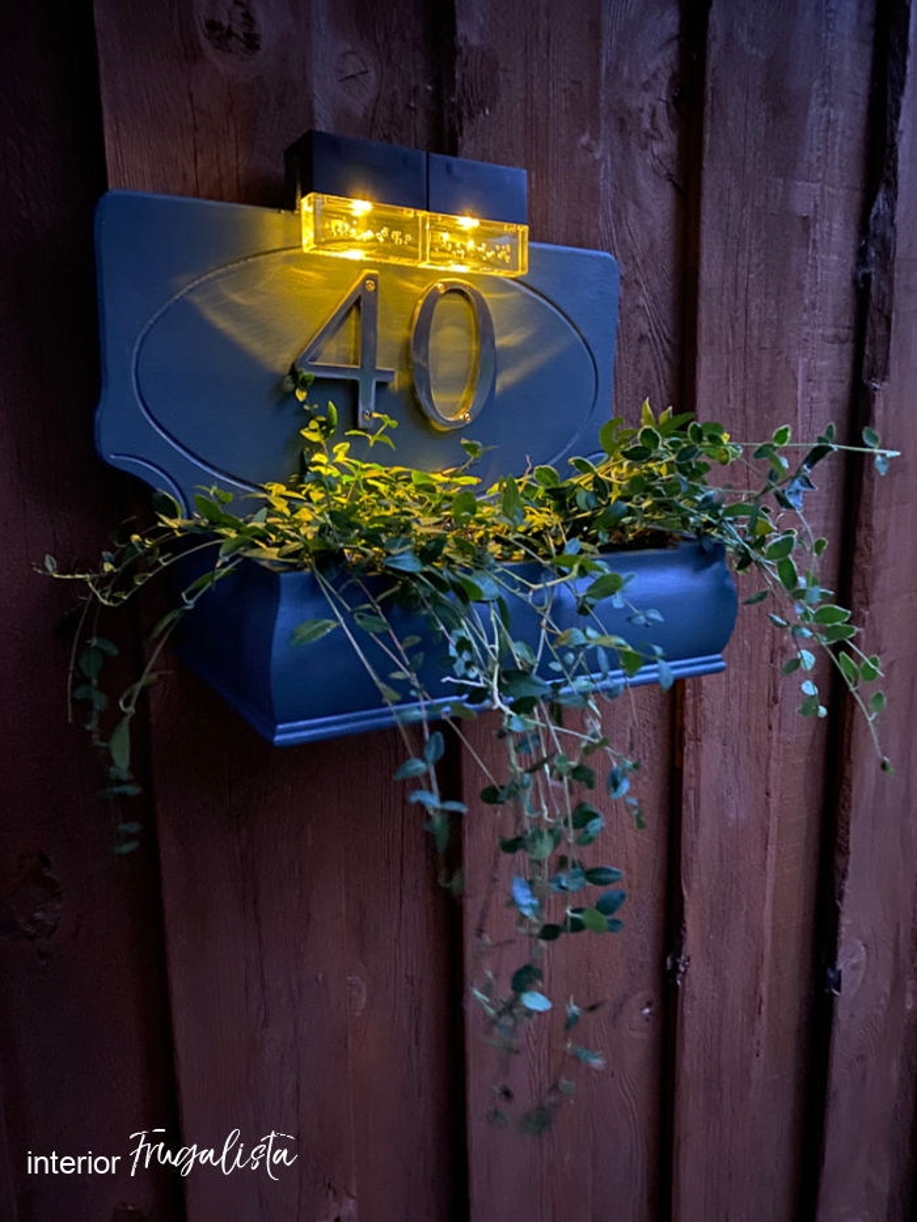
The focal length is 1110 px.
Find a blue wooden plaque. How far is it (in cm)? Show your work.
Location: (363, 360)
Endpoints: (101, 303), (735, 601)
Apparent size = sqrt((735 - 101)^2 + (601 - 303)^2) = 701 px
Real size ≈ 44.7 cm
Depth = focal length * real size / apparent size = 1110 * 44.7 / 701 = 70.8 cm
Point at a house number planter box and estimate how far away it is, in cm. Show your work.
Location: (345, 685)
Endpoints: (191, 666), (734, 607)
Apparent size = sqrt((734 - 191)^2 + (666 - 607)^2) = 546 px
Real size ≈ 30.1 cm
Depth = focal length * real size / apparent size = 1110 * 30.1 / 546 = 61.2 cm
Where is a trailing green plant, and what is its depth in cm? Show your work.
Location: (484, 652)
Endpoints: (84, 633), (877, 659)
Apparent size = sqrt((877 - 84)^2 + (659 - 633)^2) = 793 px
Real size ≈ 45.9 cm
Depth = focal length * real size / apparent size = 1110 * 45.9 / 793 = 64.2 cm
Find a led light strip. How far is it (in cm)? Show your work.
Location: (411, 236)
Endpoints: (304, 220), (527, 254)
Apparent size = sqrt((527 - 304)^2 + (254 - 220)^2) = 226 px
Real size ≈ 14.4 cm
Depth = focal length * real size / apparent size = 1110 * 14.4 / 226 = 70.7 cm
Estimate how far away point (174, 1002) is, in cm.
77.5
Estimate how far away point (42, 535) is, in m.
0.711
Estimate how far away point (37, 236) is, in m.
0.691
